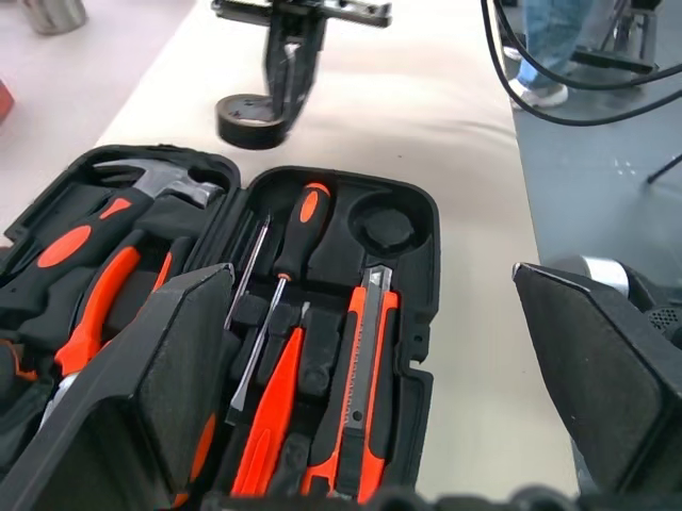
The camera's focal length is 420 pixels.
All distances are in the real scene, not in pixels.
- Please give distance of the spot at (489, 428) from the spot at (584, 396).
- 7 inches
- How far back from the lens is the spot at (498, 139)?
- 15 inches
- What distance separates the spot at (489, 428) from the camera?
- 9 inches
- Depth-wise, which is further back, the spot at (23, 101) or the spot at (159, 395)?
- the spot at (23, 101)
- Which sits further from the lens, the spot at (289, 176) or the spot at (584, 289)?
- the spot at (289, 176)
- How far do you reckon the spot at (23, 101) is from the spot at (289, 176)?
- 13 inches
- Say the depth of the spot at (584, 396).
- 3 inches
